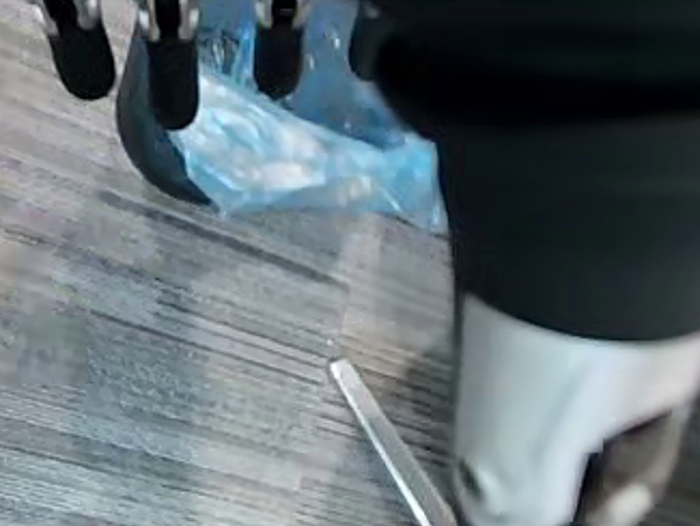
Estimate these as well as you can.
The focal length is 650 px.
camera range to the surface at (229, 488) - 0.598 meters
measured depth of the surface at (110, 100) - 0.566 meters
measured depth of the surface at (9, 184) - 0.516 meters
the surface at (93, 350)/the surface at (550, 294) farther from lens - the surface at (93, 350)
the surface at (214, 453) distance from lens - 0.593 meters
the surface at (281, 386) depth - 0.631 meters
